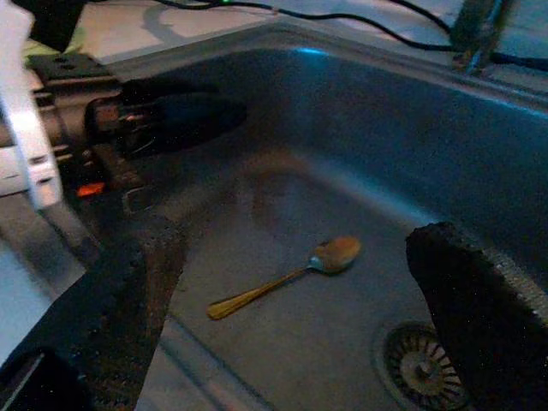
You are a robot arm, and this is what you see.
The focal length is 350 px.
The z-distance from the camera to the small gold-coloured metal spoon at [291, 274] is 37.8 cm.
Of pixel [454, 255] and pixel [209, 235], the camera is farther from pixel [209, 235].
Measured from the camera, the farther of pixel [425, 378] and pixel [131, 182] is pixel [425, 378].
